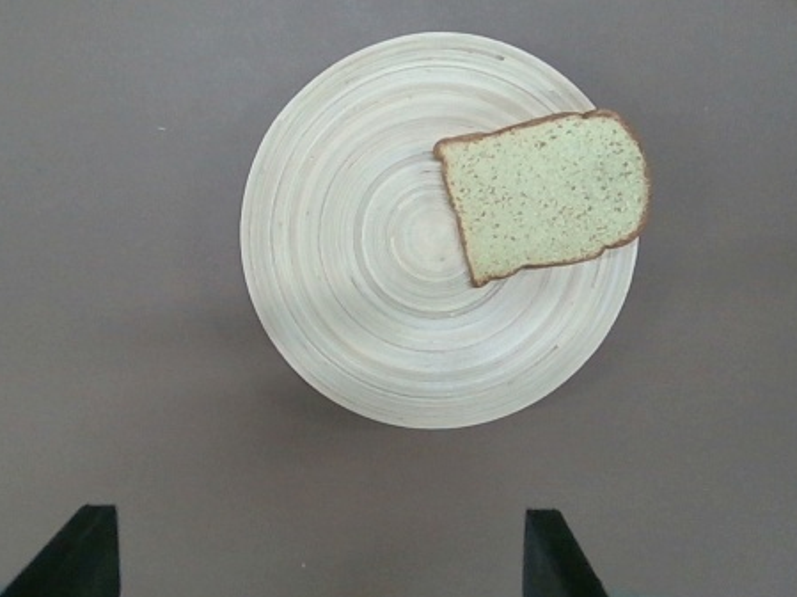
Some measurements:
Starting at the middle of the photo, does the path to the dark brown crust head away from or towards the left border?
away from
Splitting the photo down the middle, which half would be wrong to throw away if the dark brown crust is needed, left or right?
right
